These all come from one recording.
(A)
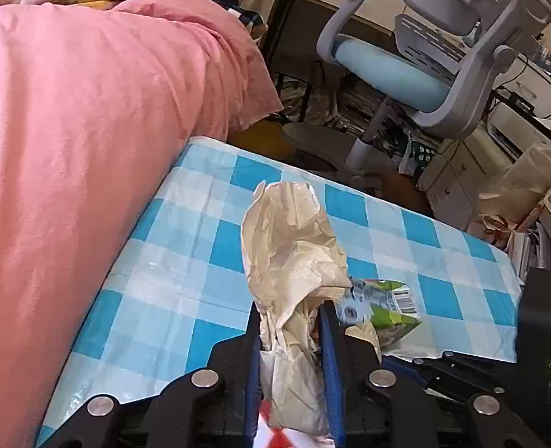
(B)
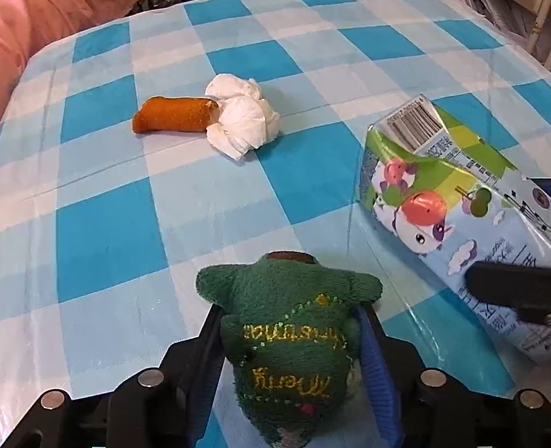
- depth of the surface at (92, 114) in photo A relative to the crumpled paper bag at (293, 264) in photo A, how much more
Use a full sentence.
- The offset in depth of the surface at (92, 114) in photo A relative to the crumpled paper bag at (293, 264) in photo A is 17.5 cm.
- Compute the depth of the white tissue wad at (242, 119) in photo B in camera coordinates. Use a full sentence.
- The white tissue wad at (242, 119) in photo B sits 16.8 cm from the camera.
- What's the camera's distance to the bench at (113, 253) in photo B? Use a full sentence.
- As far as I can tell, the bench at (113, 253) in photo B is 14.5 cm from the camera.
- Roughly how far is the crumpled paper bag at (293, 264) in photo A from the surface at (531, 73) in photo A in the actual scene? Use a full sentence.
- The crumpled paper bag at (293, 264) in photo A and the surface at (531, 73) in photo A sit about 146.9 cm from each other.
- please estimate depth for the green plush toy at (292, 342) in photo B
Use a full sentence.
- Along the camera's viewing axis, the green plush toy at (292, 342) in photo B is 9.7 cm out.
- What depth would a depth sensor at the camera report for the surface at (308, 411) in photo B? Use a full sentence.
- The camera is separated from the surface at (308, 411) in photo B by 9.1 cm.
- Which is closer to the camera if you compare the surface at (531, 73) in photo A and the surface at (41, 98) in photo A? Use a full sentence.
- Of the surface at (531, 73) in photo A and the surface at (41, 98) in photo A, the camera is closer to the surface at (41, 98) in photo A.
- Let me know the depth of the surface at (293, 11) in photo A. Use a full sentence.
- The surface at (293, 11) in photo A appears at a camera distance of 144.5 cm.
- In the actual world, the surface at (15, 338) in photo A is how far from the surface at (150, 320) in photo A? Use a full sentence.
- From the surface at (15, 338) in photo A to the surface at (150, 320) in photo A it is 10.1 cm.
